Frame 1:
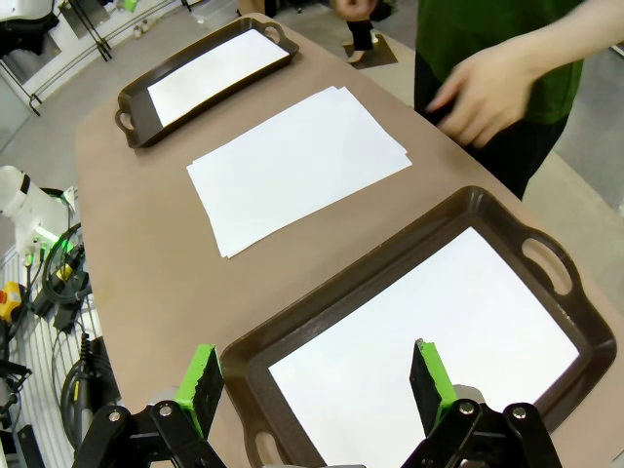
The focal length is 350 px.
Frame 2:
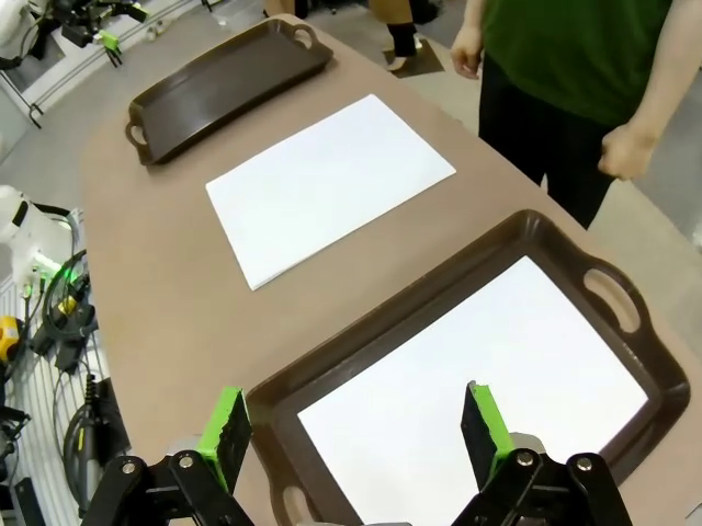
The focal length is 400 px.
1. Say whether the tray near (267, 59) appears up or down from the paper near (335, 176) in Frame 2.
Up.
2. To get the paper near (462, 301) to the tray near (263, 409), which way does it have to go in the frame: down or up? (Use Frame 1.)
Down.
